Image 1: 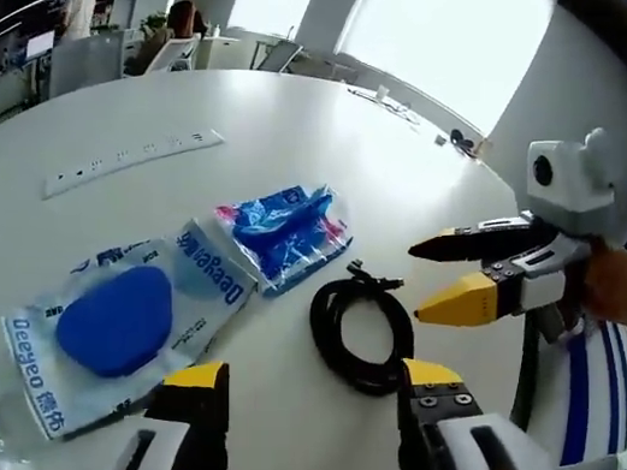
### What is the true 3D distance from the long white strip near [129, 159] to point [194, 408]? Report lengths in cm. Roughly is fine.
About 34 cm

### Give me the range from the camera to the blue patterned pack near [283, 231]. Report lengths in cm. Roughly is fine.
About 24 cm

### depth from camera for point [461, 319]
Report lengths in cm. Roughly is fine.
About 12 cm

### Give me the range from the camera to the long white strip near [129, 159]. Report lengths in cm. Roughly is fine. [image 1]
About 27 cm

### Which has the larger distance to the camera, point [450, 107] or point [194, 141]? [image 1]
Point [450, 107]

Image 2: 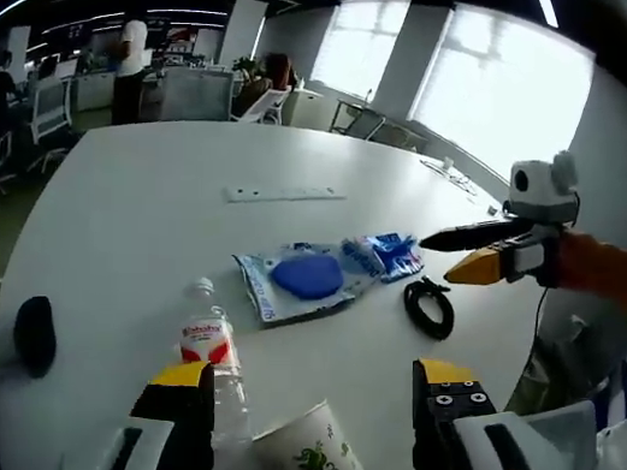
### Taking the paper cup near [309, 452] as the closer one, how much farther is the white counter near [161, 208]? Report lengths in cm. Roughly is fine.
About 26 cm

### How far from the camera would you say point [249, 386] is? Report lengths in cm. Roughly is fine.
About 22 cm

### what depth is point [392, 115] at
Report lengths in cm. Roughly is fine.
About 274 cm

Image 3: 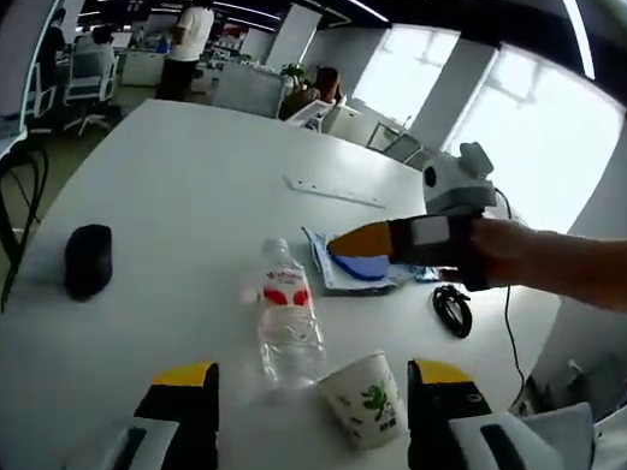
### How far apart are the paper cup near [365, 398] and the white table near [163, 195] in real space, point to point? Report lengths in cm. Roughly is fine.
About 39 cm

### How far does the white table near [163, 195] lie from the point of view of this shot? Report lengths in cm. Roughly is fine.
About 35 cm

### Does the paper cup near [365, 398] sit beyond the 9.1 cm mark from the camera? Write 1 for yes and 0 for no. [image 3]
1

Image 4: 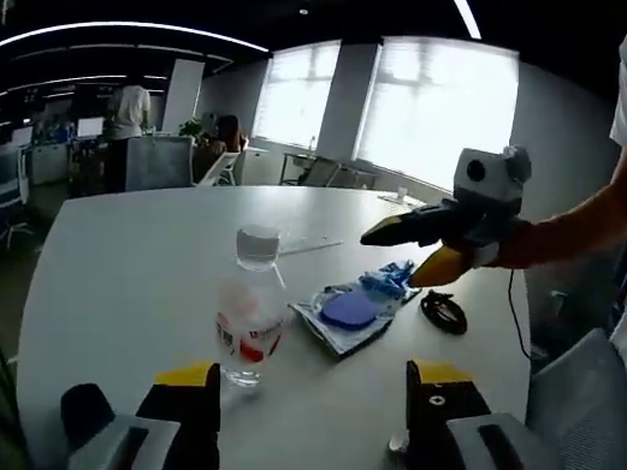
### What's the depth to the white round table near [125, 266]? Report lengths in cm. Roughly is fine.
About 37 cm

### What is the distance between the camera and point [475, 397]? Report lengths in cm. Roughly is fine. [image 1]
About 19 cm

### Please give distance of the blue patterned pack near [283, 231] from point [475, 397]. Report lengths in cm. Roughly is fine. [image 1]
About 28 cm

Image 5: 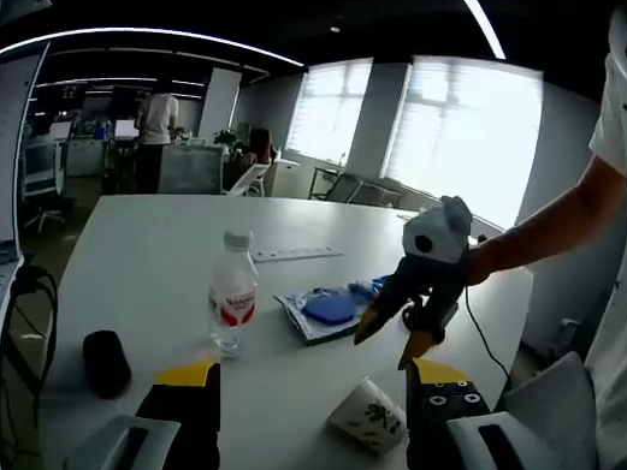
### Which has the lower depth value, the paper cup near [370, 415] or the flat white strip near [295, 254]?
The paper cup

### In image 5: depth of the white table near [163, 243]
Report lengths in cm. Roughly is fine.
About 55 cm

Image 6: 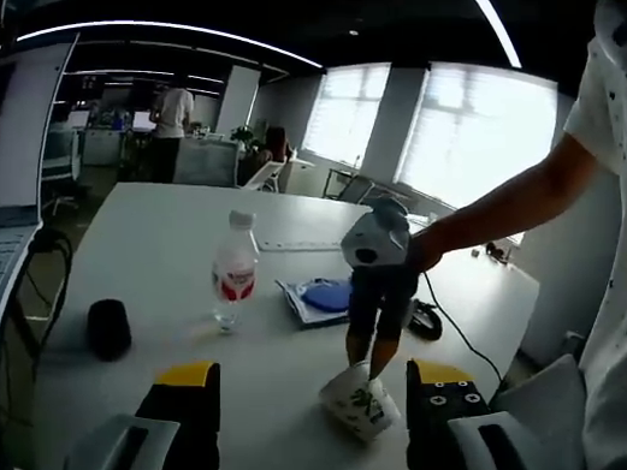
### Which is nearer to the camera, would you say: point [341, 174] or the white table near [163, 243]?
The white table near [163, 243]

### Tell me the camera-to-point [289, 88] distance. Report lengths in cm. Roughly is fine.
About 513 cm

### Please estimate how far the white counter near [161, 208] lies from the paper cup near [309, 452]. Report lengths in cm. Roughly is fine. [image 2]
About 42 cm

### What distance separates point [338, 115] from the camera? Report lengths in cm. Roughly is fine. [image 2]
About 305 cm

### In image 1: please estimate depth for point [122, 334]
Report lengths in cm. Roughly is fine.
About 13 cm

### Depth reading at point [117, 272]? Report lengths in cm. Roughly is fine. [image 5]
About 39 cm

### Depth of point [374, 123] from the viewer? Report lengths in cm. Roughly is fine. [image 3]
About 342 cm

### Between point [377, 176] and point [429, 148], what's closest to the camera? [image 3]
Point [377, 176]

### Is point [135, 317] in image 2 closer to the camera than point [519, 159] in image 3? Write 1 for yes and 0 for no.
1

